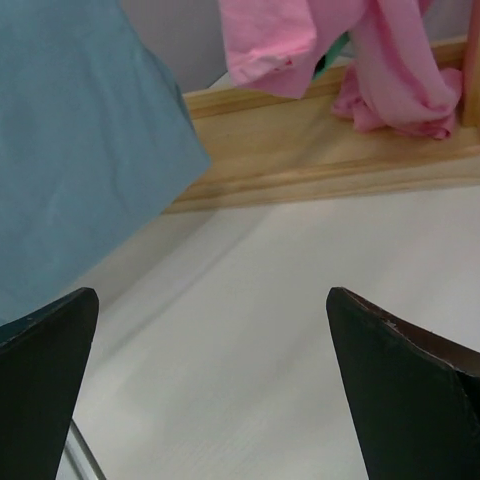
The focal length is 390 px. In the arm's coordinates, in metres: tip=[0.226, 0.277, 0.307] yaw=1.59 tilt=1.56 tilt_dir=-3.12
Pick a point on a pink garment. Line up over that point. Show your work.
Pink garment: pixel (277, 39)
Going straight down, the gripper lands at: (312, 453)
Offset right in the picture ≈ 0.045 m, ignoring height (the point only appears left of the landing spot because of the viewpoint)
Offset up in the picture ≈ 0.190 m
Picture right, in the arm's axes = (cos(yaw), sin(yaw)) = (cos(1.59), sin(1.59)) = (-0.019, 1.000)
Picture up, in the arm's axes = (-sin(yaw), cos(yaw)) = (-1.000, -0.019)
Move = offset right × picture right + offset up × picture up = 0.045 × (-0.019, 1.000) + 0.190 × (-1.000, -0.019) = (-0.191, 0.041) m
Goal = tip + move = (0.226, 0.277) + (-0.191, 0.041) = (0.035, 0.318) m
Distance to move = √((-0.191)² + 0.041²) = 0.195 m
Lined up before the move (within 0.02 m)? 0.195 ≥ 0.02, so no
